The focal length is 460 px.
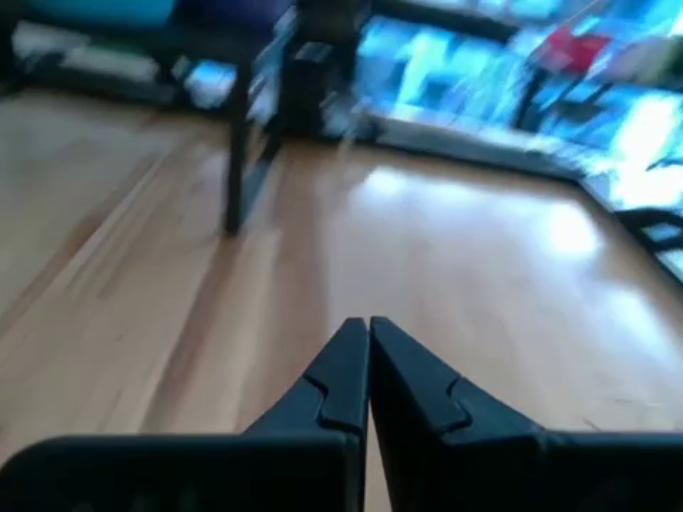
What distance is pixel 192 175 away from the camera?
43.3 cm

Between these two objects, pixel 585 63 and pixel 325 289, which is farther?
pixel 585 63

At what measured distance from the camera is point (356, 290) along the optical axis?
0.338m

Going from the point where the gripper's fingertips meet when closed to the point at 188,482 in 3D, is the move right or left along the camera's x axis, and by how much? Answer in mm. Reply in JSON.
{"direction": "left", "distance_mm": 19}

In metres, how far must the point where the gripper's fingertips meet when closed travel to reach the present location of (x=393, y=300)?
0.230

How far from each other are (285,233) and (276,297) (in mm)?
83

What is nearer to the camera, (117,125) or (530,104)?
(117,125)

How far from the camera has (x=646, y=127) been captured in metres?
2.724

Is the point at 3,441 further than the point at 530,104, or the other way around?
the point at 530,104

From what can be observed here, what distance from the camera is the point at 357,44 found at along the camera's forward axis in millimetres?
526

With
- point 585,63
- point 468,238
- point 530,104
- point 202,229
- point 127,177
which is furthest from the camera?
point 530,104

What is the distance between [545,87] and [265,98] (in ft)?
7.356

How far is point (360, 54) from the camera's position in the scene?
1.783 ft

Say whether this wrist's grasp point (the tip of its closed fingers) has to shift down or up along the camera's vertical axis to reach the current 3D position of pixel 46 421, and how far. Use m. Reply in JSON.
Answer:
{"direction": "down", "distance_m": 0.058}

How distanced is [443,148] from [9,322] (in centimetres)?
50.6

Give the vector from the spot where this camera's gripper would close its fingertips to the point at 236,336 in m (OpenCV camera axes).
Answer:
(-0.071, 0.030, 0.167)

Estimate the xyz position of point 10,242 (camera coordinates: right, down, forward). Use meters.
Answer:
(-0.225, -0.009, 0.303)

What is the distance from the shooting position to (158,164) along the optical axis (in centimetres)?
43.8

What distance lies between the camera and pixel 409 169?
1.818 feet

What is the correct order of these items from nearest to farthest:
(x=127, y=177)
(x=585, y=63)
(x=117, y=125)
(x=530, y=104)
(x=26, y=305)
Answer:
(x=26, y=305) → (x=127, y=177) → (x=117, y=125) → (x=585, y=63) → (x=530, y=104)

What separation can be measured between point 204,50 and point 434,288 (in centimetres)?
23.4

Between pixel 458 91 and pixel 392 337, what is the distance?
3.399m

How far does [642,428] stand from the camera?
28.3 centimetres

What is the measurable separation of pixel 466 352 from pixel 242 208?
0.193m

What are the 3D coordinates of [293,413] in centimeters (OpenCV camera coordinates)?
(-0.6, 2.1, 6.2)

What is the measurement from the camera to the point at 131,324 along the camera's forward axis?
10.49 inches

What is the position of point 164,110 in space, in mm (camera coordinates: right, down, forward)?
(-216, -178, 553)
